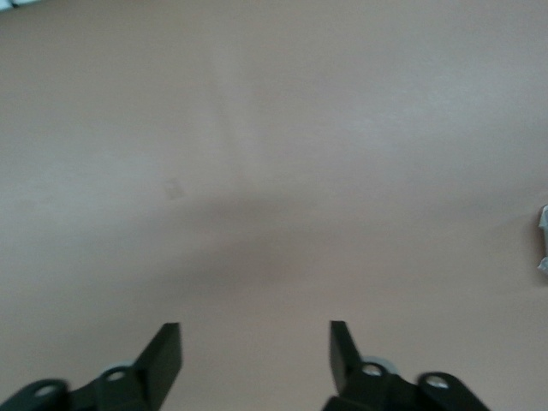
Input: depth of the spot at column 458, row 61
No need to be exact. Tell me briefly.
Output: Estimated at 16 inches.
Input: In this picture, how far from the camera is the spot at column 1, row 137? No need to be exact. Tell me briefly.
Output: About 19 inches from the camera.
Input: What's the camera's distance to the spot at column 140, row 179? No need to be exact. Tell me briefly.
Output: Depth: 18 inches.
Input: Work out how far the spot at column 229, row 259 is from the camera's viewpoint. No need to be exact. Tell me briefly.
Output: Maybe 19 inches.
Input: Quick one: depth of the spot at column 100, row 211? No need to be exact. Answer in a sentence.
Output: I'd say 19 inches.
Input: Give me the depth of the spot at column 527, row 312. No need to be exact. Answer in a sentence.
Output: The camera is 18 inches from the spot at column 527, row 312.
